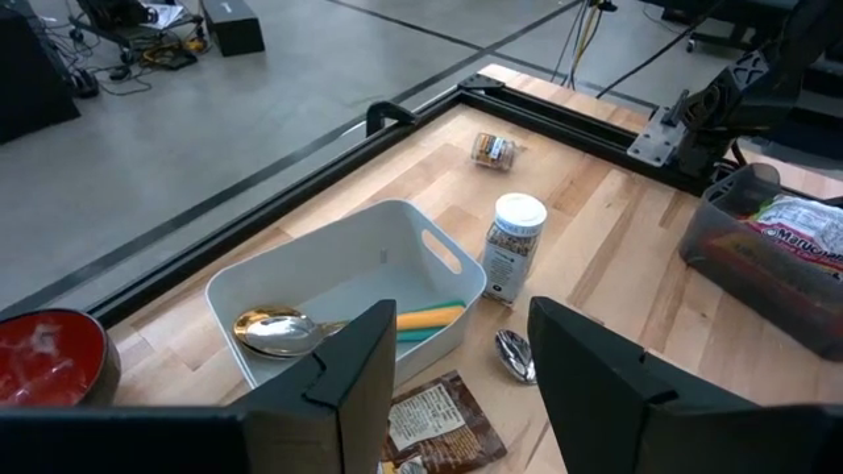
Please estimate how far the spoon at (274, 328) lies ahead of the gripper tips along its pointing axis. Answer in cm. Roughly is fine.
It's 21 cm.

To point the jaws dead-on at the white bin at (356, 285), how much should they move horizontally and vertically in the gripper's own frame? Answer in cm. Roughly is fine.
In the gripper's frame, pointing the fingers straight at the white bin at (356, 285) calls for a shift of 8 cm left and 13 cm down.

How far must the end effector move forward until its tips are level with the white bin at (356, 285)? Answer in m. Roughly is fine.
Still 0.30 m.

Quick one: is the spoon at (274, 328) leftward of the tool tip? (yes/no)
Yes.

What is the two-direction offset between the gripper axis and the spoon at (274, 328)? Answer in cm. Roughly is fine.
To center the spoon at (274, 328) on the tool axis, the gripper moves 14 cm left and 14 cm down.

